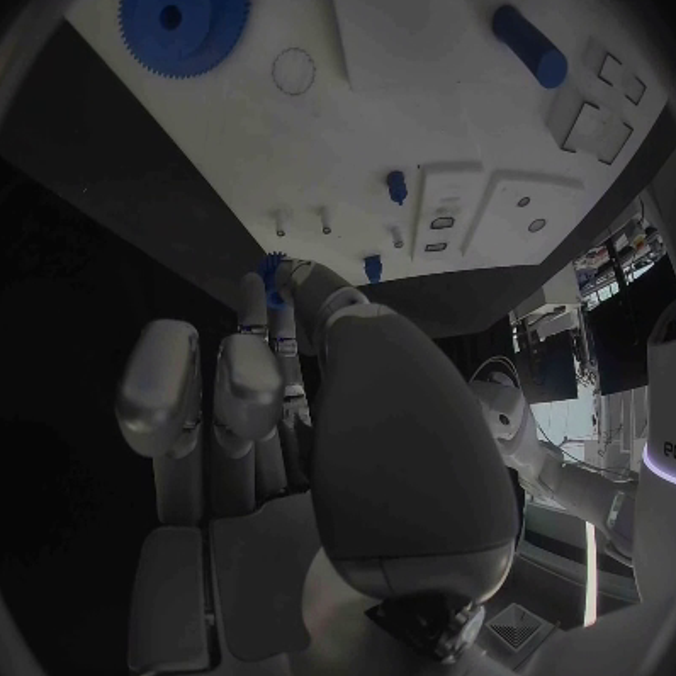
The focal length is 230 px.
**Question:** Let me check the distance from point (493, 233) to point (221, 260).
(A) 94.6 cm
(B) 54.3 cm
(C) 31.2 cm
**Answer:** (C)

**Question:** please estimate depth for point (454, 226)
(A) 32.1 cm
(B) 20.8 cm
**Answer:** (B)

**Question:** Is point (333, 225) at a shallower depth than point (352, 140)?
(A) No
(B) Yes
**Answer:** (A)

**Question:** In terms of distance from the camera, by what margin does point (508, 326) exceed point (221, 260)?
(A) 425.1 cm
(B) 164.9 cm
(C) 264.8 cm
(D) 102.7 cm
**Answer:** (D)

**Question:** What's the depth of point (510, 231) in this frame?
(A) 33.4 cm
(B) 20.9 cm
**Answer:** (B)

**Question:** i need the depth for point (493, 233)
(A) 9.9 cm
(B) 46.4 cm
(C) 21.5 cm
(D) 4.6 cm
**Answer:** (C)

